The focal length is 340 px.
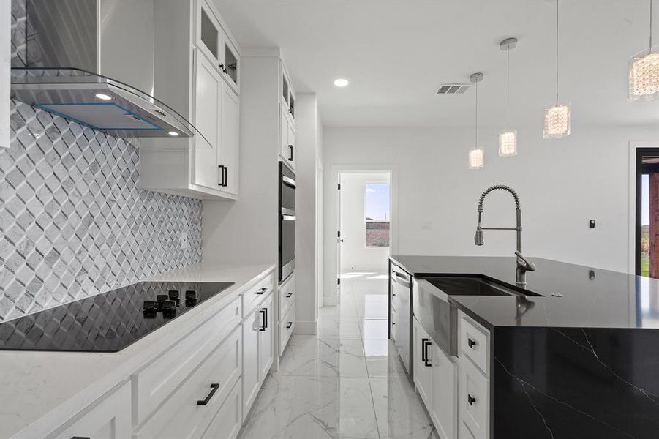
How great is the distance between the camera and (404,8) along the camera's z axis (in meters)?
2.37

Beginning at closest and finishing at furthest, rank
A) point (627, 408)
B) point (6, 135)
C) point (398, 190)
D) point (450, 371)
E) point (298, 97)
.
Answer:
point (6, 135) < point (627, 408) < point (450, 371) < point (298, 97) < point (398, 190)

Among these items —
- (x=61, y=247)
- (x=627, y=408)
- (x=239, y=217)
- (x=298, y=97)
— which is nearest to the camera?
(x=627, y=408)

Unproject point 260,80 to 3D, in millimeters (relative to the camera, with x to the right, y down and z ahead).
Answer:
(-576, -1168, 2877)

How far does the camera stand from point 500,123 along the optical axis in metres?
5.21

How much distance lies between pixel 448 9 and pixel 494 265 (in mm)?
1870

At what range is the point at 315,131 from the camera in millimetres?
3945

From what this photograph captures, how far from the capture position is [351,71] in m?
3.40

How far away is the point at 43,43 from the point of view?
1185mm

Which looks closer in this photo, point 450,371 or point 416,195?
point 450,371

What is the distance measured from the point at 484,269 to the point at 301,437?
62.2 inches

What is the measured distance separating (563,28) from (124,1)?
9.65ft

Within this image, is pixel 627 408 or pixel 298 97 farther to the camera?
pixel 298 97

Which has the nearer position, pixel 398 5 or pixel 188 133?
pixel 188 133

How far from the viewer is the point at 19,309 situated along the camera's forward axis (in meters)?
1.17

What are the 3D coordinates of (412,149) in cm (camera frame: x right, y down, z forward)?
(132, -111, 543)

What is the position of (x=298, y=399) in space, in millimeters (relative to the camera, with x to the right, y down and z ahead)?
(-216, 1236, 2352)

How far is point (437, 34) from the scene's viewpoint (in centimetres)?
270

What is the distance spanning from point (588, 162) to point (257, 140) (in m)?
5.31

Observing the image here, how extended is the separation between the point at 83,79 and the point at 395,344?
9.83 ft

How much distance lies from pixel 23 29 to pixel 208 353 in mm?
1331

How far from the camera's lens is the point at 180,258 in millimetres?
2400

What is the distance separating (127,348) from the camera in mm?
904
